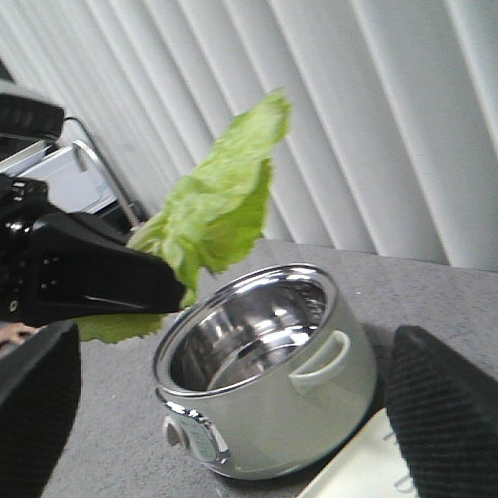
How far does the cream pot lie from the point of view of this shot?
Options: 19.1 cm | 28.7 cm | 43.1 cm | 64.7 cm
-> 64.7 cm
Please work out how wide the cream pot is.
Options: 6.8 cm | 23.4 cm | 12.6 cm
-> 23.4 cm
